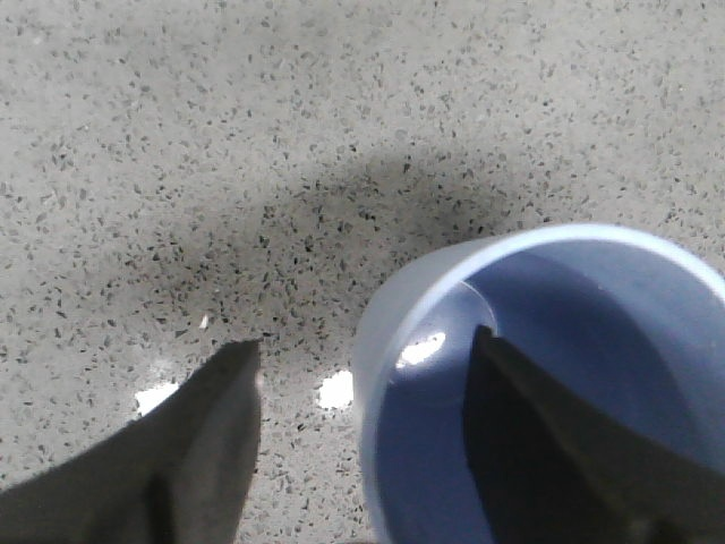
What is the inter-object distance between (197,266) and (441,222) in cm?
8.8

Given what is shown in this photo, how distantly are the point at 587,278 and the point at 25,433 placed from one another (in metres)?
0.183

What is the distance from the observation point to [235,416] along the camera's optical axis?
0.096m

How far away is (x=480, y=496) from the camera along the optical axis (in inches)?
4.28

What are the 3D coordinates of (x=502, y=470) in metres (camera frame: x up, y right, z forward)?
(-0.039, 0.024, 0.098)

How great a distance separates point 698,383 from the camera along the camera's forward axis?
4.67 inches

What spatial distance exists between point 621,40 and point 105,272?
204 mm

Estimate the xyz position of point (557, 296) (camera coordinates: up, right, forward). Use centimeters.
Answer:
(-1.5, 5.8, 16.5)

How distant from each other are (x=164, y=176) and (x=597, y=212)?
15.7cm

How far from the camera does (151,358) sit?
19.0 cm

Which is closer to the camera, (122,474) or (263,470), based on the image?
(122,474)

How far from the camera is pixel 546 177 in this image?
8.15 inches

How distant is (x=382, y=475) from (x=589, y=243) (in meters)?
0.060

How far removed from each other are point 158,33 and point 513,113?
0.128 metres

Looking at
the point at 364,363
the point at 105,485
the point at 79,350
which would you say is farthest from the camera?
the point at 79,350

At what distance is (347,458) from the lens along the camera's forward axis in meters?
0.198

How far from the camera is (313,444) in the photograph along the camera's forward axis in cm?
19.7

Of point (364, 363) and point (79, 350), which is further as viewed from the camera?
point (79, 350)

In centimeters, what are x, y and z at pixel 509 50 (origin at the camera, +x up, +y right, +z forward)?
(7.2, 5.4, 20.5)

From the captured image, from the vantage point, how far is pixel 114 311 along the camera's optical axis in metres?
0.189

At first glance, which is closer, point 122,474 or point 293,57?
point 122,474

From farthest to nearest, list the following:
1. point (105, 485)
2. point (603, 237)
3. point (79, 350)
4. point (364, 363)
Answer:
point (79, 350), point (364, 363), point (603, 237), point (105, 485)

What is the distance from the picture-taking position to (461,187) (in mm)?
203
